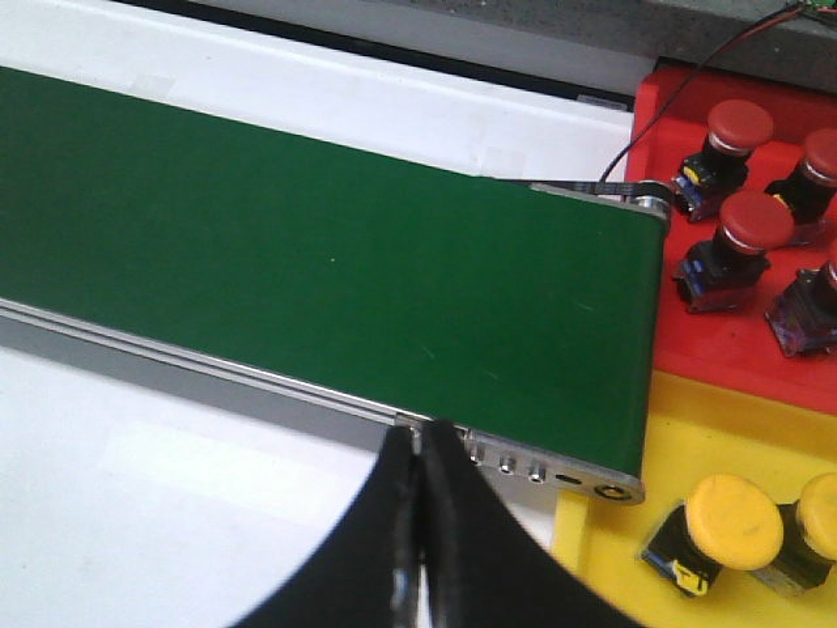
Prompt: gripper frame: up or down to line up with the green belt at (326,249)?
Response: down

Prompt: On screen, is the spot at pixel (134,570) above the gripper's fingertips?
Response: no

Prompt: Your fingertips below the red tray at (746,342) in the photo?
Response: yes

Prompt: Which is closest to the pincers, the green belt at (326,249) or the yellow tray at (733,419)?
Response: the green belt

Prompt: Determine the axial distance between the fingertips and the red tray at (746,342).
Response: 26.3 cm

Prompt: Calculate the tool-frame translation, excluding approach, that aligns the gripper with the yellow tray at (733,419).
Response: right 17.0 cm, down 11.5 cm

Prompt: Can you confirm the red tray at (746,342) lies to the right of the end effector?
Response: yes

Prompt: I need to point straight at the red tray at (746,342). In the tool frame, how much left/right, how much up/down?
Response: right 19.6 cm, down 9.1 cm

